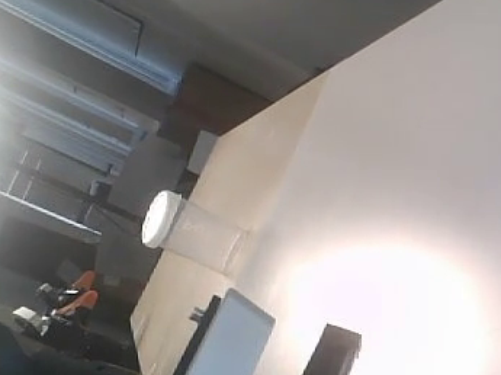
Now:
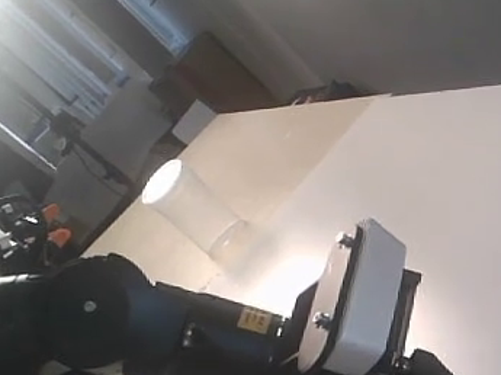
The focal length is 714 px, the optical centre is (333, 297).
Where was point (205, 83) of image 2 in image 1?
[205, 111]
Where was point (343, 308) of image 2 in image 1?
moved
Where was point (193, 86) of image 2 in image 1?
[196, 118]
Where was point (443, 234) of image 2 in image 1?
[392, 178]
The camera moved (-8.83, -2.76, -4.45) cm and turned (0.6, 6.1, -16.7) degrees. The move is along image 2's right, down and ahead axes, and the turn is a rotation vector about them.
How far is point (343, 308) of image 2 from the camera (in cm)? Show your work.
Same point in image 1: it moved, so can't triangulate
Estimated depth ≈ 31.3 cm
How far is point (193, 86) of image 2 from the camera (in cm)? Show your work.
Same point in image 1: (196, 118)
Lens distortion: small
Without the rotation = (196, 118) rotated by (-0.6, -6.1, 16.7) degrees = (175, 78)
Shift in x = 175 − 193 = -18 px
Pixels from centre = 175 − 333 = -158 px
Depth = (focal length × move right − pixels from centre × move ahead) ÷ shift = (714 × (-8.83) − (-158) × (-4.45)) ÷ (-18) = (-6304.62 − 703.1) ÷ (-18) = -7007.72 ÷ (-18) = 389.3 cm
